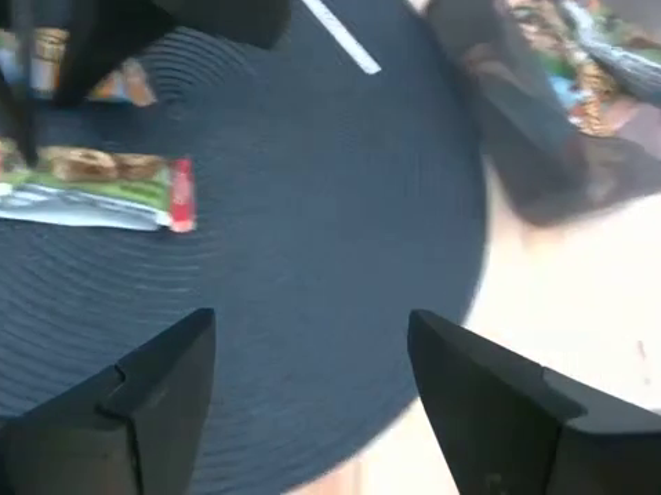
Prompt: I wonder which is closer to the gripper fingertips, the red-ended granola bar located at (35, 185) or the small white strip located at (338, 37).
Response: red-ended granola bar

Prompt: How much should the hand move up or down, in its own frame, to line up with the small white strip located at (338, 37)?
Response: 8.2 cm up

